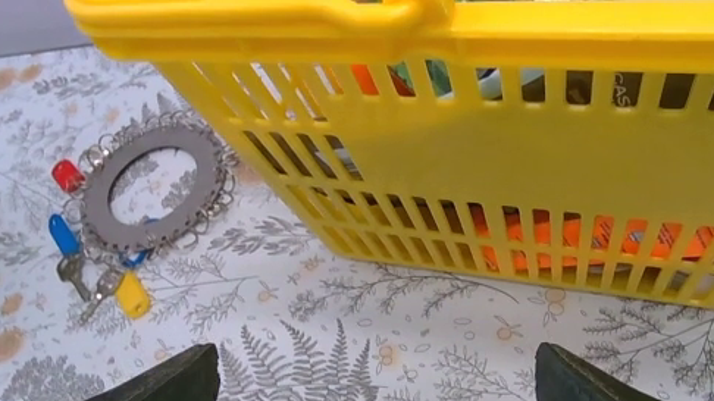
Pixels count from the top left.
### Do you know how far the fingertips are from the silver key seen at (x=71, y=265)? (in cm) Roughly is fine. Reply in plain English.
It's 43 cm.

